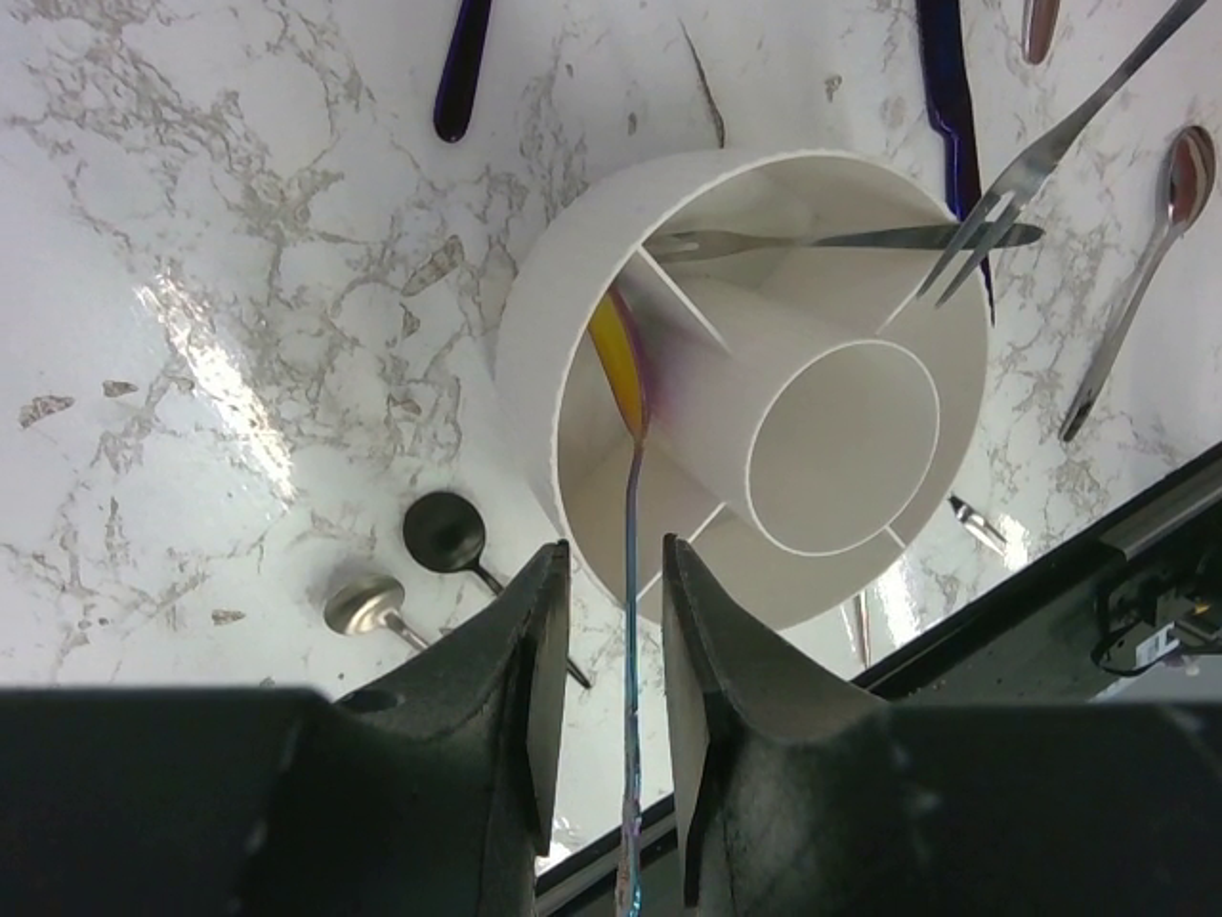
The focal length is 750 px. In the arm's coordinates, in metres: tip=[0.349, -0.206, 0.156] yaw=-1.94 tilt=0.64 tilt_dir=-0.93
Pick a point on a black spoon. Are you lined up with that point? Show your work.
Black spoon: at (443, 524)
Going straight down, the gripper lands at: (536, 460)
Offset right in the picture ≈ -0.017 m
Offset up in the picture ≈ -0.051 m
Picture right, in the arm's axes = (cos(yaw), sin(yaw)) = (cos(-1.94), sin(-1.94)) = (-0.361, -0.933)
Picture up, in the arm's axes = (-sin(yaw), cos(yaw)) = (0.933, -0.361)
Move = offset right × picture right + offset up × picture up = -0.017 × (-0.361, -0.933) + (-0.051) × (0.933, -0.361) = (-0.041, 0.034) m
New position = tip + move = (0.349, -0.206) + (-0.041, 0.034) = (0.308, -0.172) m
Length of the move = √((-0.041)² + 0.034²) = 0.053 m
Lined up (within 0.02 m)? 0.053 ≥ 0.02, so no
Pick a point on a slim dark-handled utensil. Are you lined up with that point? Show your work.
Slim dark-handled utensil: at (461, 75)
Going straight down, the gripper lands at: (536, 460)
Offset right in the picture ≈ 0.002 m
Offset up in the picture ≈ 0.104 m
Picture right, in the arm's axes = (cos(yaw), sin(yaw)) = (cos(-1.94), sin(-1.94)) = (-0.361, -0.933)
Picture up, in the arm's axes = (-sin(yaw), cos(yaw)) = (0.933, -0.361)
Move = offset right × picture right + offset up × picture up = 0.002 × (-0.361, -0.933) + 0.104 × (0.933, -0.361) = (0.096, -0.039) m
New position = tip + move = (0.349, -0.206) + (0.096, -0.039) = (0.445, -0.245) m
Length of the move = √(0.096² + (-0.039)²) = 0.104 m
Lined up (within 0.02 m)? 0.104 ≥ 0.02, so no
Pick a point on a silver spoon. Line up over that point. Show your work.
Silver spoon: at (367, 606)
Going straight down, the gripper lands at: (536, 460)
Offset right in the picture ≈ -0.048 m
Offset up in the picture ≈ -0.078 m
Picture right, in the arm's axes = (cos(yaw), sin(yaw)) = (cos(-1.94), sin(-1.94)) = (-0.361, -0.933)
Picture up, in the arm's axes = (-sin(yaw), cos(yaw)) = (0.933, -0.361)
Move = offset right × picture right + offset up × picture up = -0.048 × (-0.361, -0.933) + (-0.078) × (0.933, -0.361) = (-0.055, 0.073) m
New position = tip + move = (0.349, -0.206) + (-0.055, 0.073) = (0.294, -0.133) m
Length of the move = √((-0.055)² + 0.073²) = 0.091 m
Lined up already (within 0.02 m)? 0.091 ≥ 0.02, so no
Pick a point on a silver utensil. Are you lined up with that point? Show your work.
Silver utensil: at (1190, 167)
Going straight down, the gripper lands at: (536, 460)
Offset right in the picture ≈ 0.365 m
Offset up in the picture ≈ 0.077 m
Picture right, in the arm's axes = (cos(yaw), sin(yaw)) = (cos(-1.94), sin(-1.94)) = (-0.361, -0.933)
Picture up, in the arm's axes = (-sin(yaw), cos(yaw)) = (0.933, -0.361)
Move = offset right × picture right + offset up × picture up = 0.365 × (-0.361, -0.933) + 0.077 × (0.933, -0.361) = (-0.060, -0.368) m
New position = tip + move = (0.349, -0.206) + (-0.060, -0.368) = (0.289, -0.574) m
Length of the move = √((-0.060)² + (-0.368)²) = 0.373 m
Lined up (within 0.02 m)? 0.373 ≥ 0.02, so no
